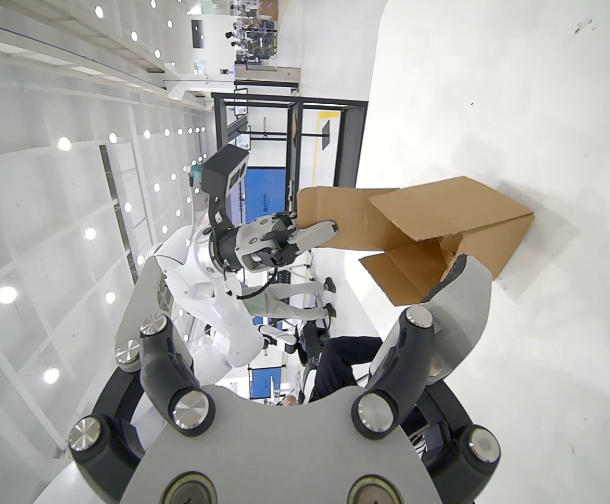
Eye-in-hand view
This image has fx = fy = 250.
Q1. Which is nearer to us in this shot, the carton seen at (459,217) or the point at (234,420)?
A1. The point at (234,420).

Q2. Are the camera and the point at (71,303) separated by more than 670 centimetres?
A2. No.

Q3. Depth reading at the point at (354,318), in centimetres? Say it as you would aloud.
A3. Two hundred twenty-four centimetres.

Q4. How far back is the point at (98,330) relative to the point at (299,77), as seen by the camera, in centimetres? Say it as you would aloud.
A4. Sixty-nine centimetres.

